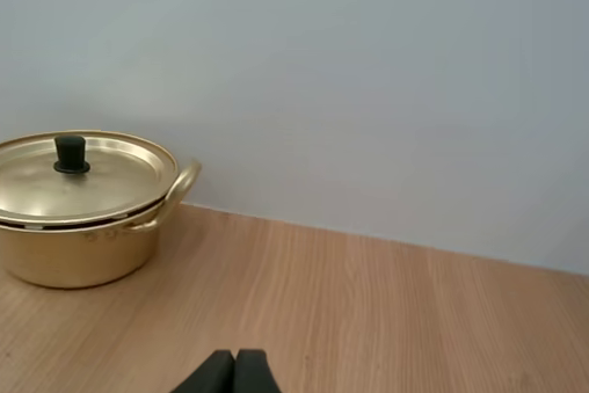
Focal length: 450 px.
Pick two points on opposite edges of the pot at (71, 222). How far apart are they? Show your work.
Real size ≈ 12.2 cm
Edge pixels: (61, 286), (64, 132)
Apparent size = √((64 - 61)² + (286 - 132)²) = 154 px
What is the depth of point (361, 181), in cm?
45.1
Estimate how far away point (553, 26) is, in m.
0.35
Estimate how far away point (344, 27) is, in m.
0.38
